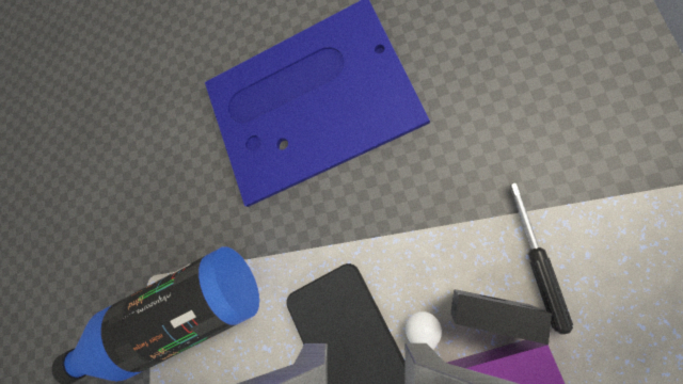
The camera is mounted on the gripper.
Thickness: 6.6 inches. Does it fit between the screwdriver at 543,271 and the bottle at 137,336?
yep
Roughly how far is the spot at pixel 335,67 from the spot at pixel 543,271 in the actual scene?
10.8 inches
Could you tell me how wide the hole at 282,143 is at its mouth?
0.5 inches
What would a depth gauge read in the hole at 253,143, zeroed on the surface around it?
0.2 inches
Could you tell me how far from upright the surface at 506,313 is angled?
90°
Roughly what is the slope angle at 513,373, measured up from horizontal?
0°
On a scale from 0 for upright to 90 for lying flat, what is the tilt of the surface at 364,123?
90°
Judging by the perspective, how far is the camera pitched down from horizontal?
73°
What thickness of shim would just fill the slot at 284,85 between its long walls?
1.6 inches
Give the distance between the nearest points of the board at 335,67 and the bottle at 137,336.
1.9 inches
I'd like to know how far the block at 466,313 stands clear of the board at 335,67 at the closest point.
5.9 inches
